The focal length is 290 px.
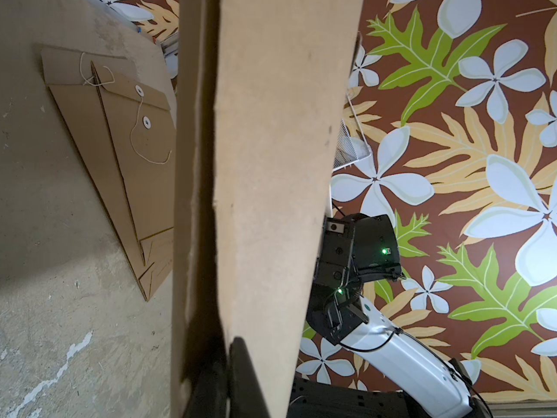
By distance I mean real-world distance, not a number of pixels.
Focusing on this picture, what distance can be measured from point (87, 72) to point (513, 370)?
3.328 feet

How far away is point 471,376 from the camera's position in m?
0.753

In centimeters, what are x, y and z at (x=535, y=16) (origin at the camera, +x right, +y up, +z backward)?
(49.7, 35.9, -64.5)

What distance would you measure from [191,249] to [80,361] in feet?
1.208

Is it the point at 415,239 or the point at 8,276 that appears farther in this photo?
the point at 415,239

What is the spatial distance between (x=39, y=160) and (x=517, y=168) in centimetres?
86.0

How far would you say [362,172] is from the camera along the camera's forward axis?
0.739 metres

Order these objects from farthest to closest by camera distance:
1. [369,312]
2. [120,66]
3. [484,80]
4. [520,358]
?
[520,358], [484,80], [120,66], [369,312]

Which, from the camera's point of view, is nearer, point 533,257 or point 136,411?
point 136,411

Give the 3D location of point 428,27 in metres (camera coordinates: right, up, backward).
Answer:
(0.321, 0.374, -0.679)

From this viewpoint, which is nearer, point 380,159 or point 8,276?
point 8,276

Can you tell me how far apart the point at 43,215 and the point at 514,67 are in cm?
87.5

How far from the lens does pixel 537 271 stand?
2.298 feet

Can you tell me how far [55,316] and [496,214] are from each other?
2.674 feet

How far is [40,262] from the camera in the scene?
300mm

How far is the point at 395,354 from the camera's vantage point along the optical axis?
0.416m

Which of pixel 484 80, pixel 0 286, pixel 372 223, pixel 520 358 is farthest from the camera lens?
pixel 520 358

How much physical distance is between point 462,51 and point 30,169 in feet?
2.696

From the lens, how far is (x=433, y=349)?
75.9 centimetres

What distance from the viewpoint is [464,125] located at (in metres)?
0.688

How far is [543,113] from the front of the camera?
66.1cm

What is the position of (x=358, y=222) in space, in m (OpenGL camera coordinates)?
(0.095, -0.014, -0.388)

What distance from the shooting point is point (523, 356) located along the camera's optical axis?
72.9 cm
